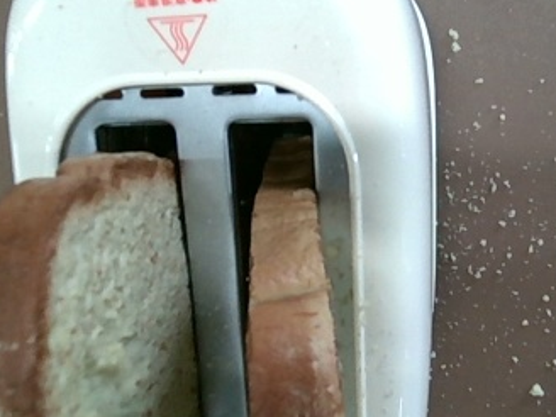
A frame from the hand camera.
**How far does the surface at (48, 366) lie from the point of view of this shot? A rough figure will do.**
Roughly 13 centimetres

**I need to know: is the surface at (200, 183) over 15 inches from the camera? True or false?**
False

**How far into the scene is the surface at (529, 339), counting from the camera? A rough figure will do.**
Roughly 35 centimetres

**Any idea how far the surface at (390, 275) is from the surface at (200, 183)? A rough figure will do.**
Roughly 6 centimetres

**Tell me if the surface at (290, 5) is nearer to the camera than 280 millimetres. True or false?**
True

